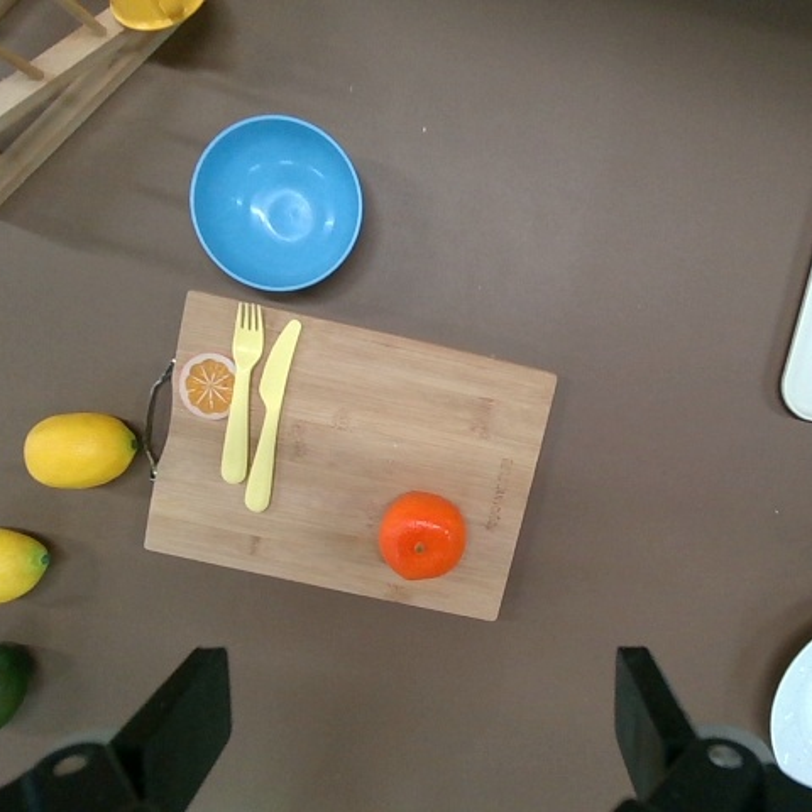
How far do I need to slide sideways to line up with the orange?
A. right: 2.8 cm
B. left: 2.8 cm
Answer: B.
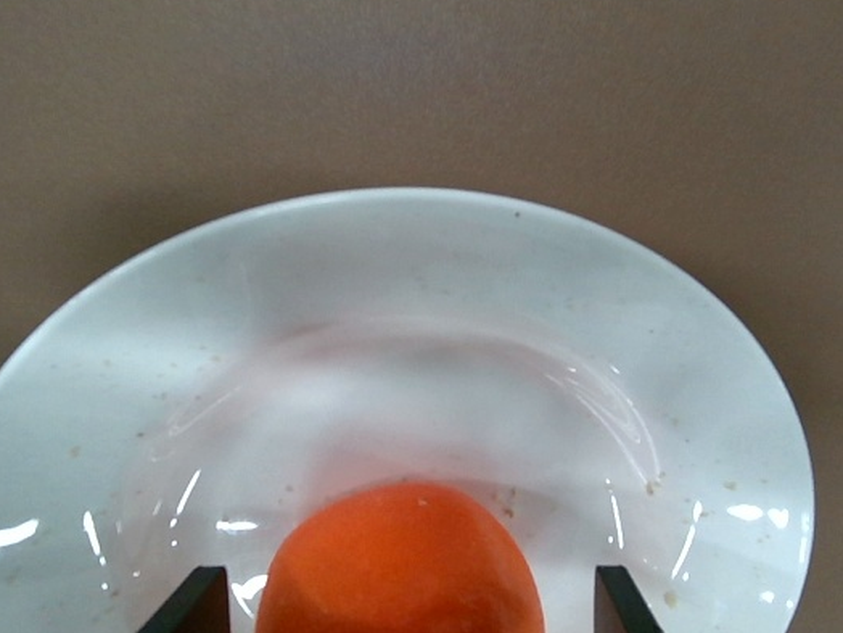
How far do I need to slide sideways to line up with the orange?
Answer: left: 0.1 cm
